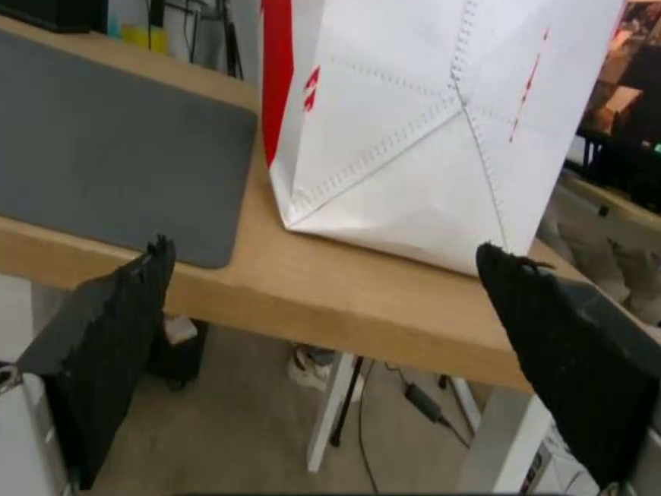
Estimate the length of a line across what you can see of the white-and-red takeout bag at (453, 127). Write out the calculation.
Physical size ≈ 22.6 cm
Endpoints: (262, 127), (577, 127)
Size in pixels = 577 - 262 = 315 px
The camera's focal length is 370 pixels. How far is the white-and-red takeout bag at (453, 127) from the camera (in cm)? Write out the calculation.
Depth = focal length * physical size / size in pixels = 370 * 22.6 / 315 = 26.5 cm
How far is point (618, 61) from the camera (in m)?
1.052
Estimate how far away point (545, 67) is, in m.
0.243
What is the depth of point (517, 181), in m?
0.262
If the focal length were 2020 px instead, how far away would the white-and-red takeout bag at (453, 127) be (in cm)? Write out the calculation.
Depth = focal length * physical size / size in pixels = 2020 * 22.6 / 315 = 144.9 cm
